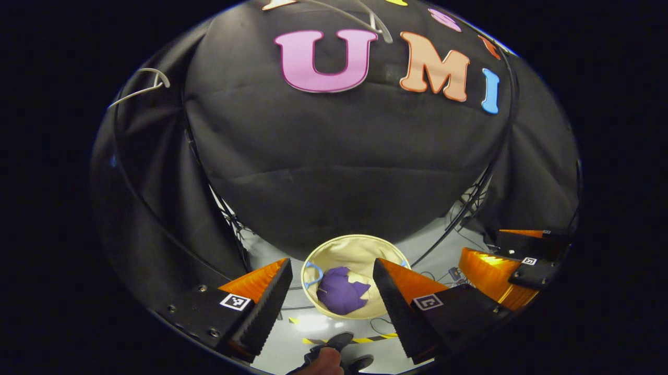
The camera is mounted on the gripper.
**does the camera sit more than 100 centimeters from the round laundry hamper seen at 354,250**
No

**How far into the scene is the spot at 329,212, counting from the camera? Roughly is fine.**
About 68 centimeters

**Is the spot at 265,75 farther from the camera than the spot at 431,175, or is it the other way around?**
The spot at 431,175

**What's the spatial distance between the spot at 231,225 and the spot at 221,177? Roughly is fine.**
About 34 centimeters

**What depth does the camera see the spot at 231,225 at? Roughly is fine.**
About 72 centimeters

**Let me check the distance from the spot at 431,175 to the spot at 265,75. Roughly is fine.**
About 71 centimeters

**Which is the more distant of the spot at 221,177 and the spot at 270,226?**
The spot at 270,226

